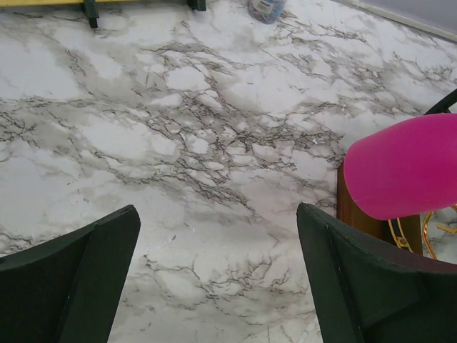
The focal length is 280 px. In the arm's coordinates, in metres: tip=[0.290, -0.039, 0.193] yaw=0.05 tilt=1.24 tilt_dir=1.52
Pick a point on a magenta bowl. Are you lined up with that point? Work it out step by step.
Magenta bowl: pixel (407, 168)
Spot straight below the gripper: (178, 245)
Gap right in the picture ≈ 0.154 m
Gap up in the picture ≈ 0.044 m
Picture right, in the arm's axes = (cos(yaw), sin(yaw)) = (cos(0.05), sin(0.05)) = (0.999, 0.050)
Picture up, in the arm's axes = (-sin(yaw), cos(yaw)) = (-0.050, 0.999)
Move = gap right * picture right + gap up * picture up = 0.154 * (0.999, 0.050) + 0.044 * (-0.050, 0.999) = (0.152, 0.052) m
New position = tip + move = (0.290, -0.039) + (0.152, 0.052) = (0.442, 0.013) m
Length of the move = sqrt(0.152^2 + 0.052^2) = 0.161 m
Lined up (within 0.02 m)? 0.161 >= 0.02, so no
